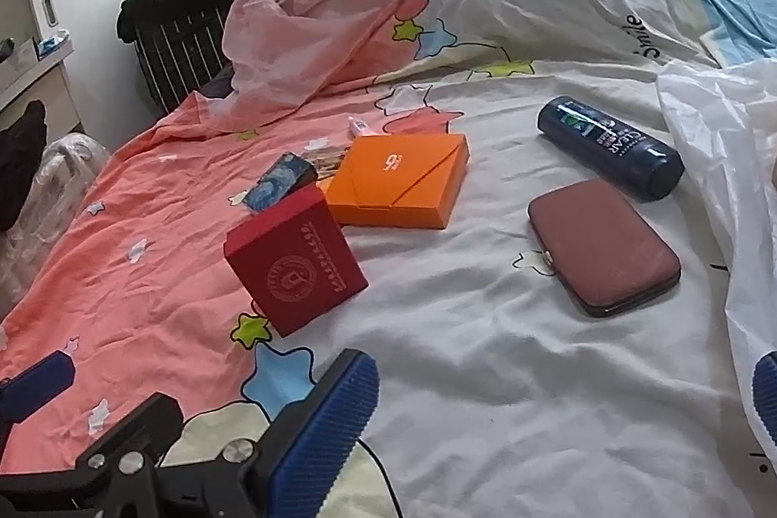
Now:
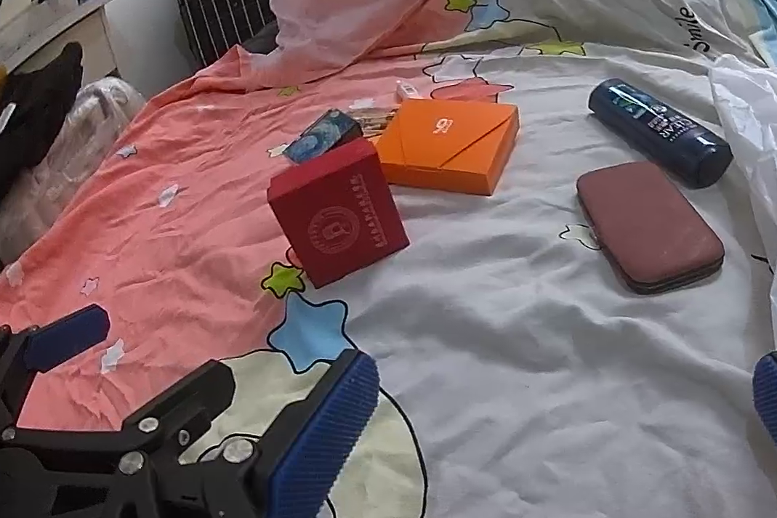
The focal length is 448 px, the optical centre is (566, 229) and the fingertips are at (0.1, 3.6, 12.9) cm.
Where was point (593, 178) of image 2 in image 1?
[545, 201]
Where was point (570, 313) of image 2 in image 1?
[527, 344]
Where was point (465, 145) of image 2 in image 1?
[415, 180]
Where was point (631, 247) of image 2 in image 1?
[586, 269]
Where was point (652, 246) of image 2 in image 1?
[607, 267]
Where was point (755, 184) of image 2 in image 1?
[707, 193]
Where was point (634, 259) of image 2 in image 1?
[589, 282]
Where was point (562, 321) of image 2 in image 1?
[521, 352]
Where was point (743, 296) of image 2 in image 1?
[703, 310]
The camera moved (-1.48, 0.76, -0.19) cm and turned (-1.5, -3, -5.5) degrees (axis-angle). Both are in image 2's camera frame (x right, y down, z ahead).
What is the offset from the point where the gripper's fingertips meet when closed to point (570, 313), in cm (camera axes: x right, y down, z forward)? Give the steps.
Same point in image 1: (527, 344)
Lens distortion: small
With the camera's turn undone = (527, 344) rotated by (1.5, 3, 5.5) degrees = (541, 328)
Parallax in x = 541 − 570 = -29 px
Pixels from centre = 541 − 566 = -25 px
Depth = (focal length × move right − pixels from centre × move ahead) ÷ parallax = (448 × (-1.48) − (-25) × (-0.19)) ÷ (-29) = (-663.04 − 4.75) ÷ (-29) = -667.79 ÷ (-29) = 23.0 cm
Right of the camera = (x − centre x) × depth ÷ focal length = (570 − 566) × 23.0 ÷ 448 = 0.2 cm
Down from the camera = (y − centre y) × depth ÷ focal length = (313 − 229) × 23.0 ÷ 448 = 4.3 cm
From the fingertips = (right, down, depth) − fingertips = (0.2, 4.3, 23.0) − (0.1, 3.6, 12.9) = (0.1, 0.7, 10.1) cm
If I closed now, would that point be between the fingertips? no
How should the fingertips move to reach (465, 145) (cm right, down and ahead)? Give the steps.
Same point in image 1: (415, 180)
Lens distortion: too large to triangulate
Estimated depth ≈ 30.6 cm
Right of the camera ≈ -7.1 cm
Down from the camera ≈ -5.9 cm
From the fingertips = (right, down, depth) − fingertips = (-7.1, -5.9, 30.6) − (0.1, 3.6, 12.9) = (-7.2, -9.5, 17.7) cm
If I closed now, would that point be between the fingertips? no
